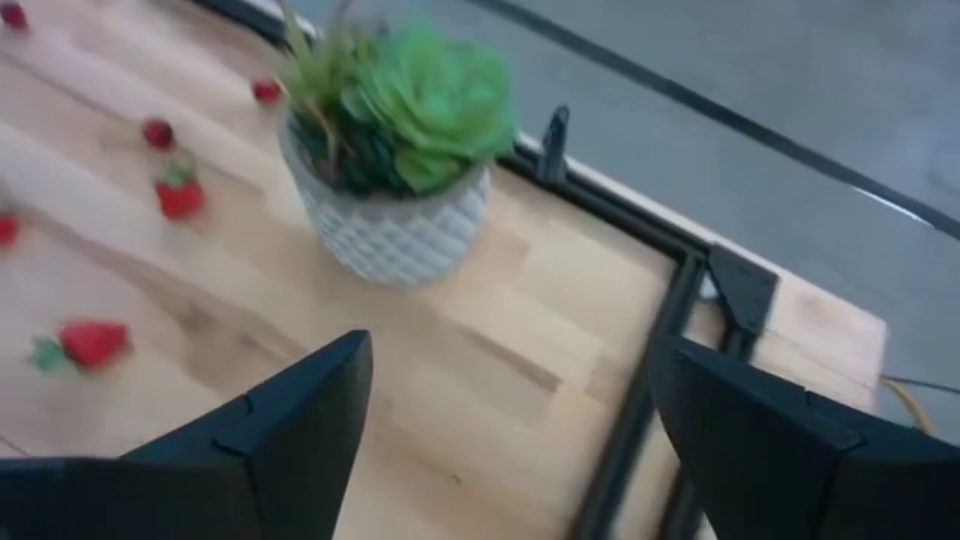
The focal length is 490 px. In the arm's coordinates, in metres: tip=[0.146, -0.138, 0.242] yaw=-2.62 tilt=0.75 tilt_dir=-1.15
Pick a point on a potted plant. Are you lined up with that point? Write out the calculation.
Potted plant: at (393, 143)
Going straight down, the gripper lands at: (456, 431)
Gap right in the picture ≈ -0.045 m
Gap up in the picture ≈ 0.132 m
Picture right, in the arm's axes = (cos(yaw), sin(yaw)) = (cos(-2.62), sin(-2.62)) = (-0.867, -0.498)
Picture up, in the arm's axes = (-sin(yaw), cos(yaw)) = (0.498, -0.867)
Move = gap right × picture right + gap up × picture up = -0.045 × (-0.867, -0.498) + 0.132 × (0.498, -0.867) = (0.105, -0.092) m
New position = tip + move = (0.146, -0.138) + (0.105, -0.092) = (0.251, -0.230) m
Distance to move = √(0.105² + (-0.092)²) = 0.140 m
Lined up (within 0.02 m)? 0.140 ≥ 0.02, so no
